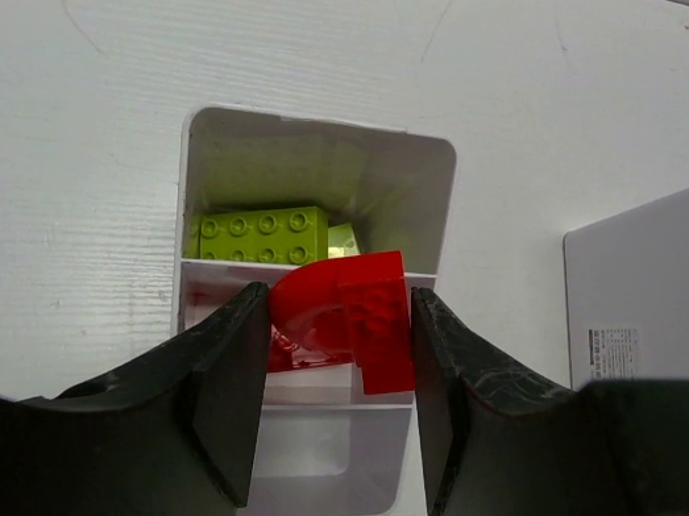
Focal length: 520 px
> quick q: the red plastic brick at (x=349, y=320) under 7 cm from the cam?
No.
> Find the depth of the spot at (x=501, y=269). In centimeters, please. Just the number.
33.2
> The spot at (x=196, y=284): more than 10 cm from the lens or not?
Yes.
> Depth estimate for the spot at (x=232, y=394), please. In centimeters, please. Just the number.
10.3
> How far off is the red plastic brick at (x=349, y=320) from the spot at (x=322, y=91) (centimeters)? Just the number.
22.0
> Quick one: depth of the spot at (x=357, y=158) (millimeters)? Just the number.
199
